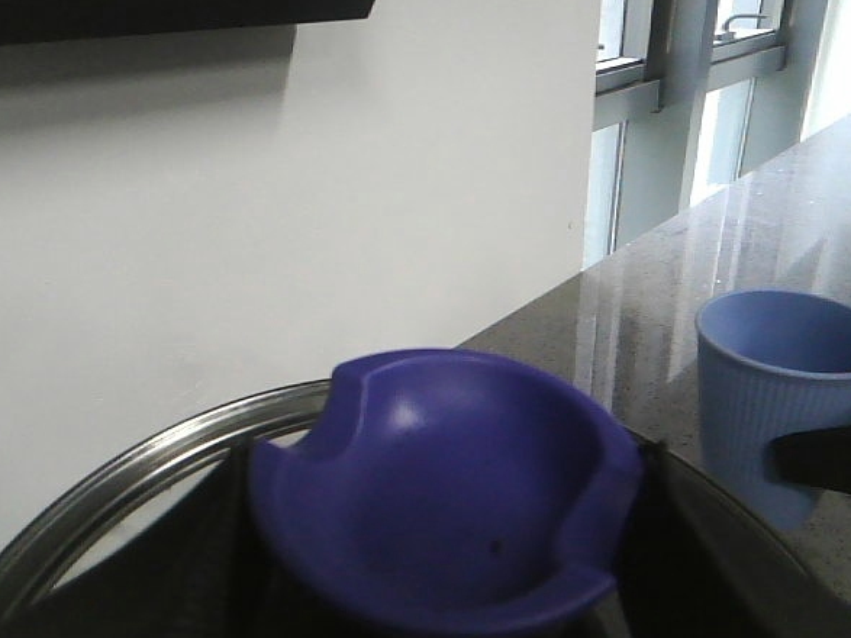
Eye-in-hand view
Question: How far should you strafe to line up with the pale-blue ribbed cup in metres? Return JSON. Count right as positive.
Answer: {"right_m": 0.148}

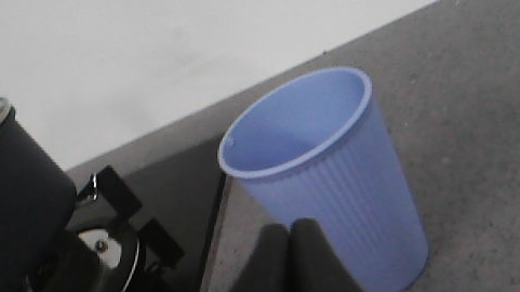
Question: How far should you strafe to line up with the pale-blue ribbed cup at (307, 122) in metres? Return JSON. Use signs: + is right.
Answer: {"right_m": 0.010}

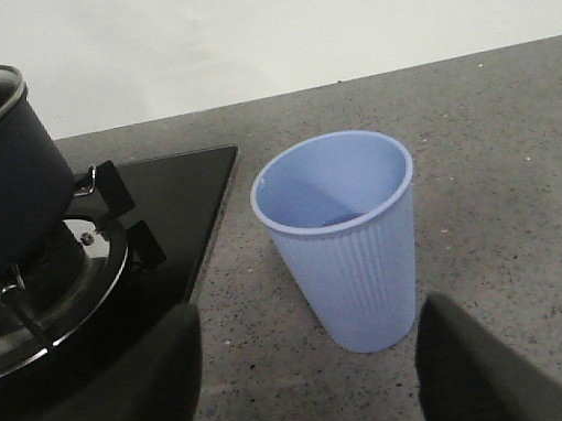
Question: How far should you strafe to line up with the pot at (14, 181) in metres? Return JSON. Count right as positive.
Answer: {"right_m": -0.181}

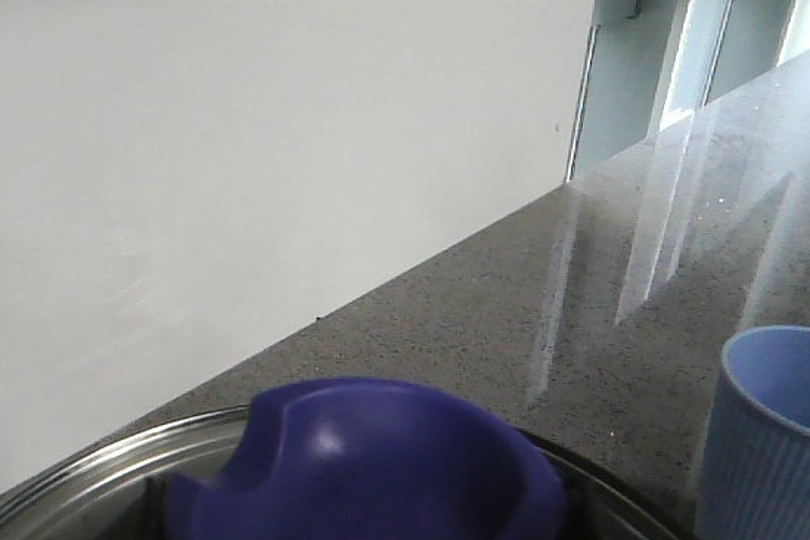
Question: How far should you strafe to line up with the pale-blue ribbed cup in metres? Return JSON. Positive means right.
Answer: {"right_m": 0.165}

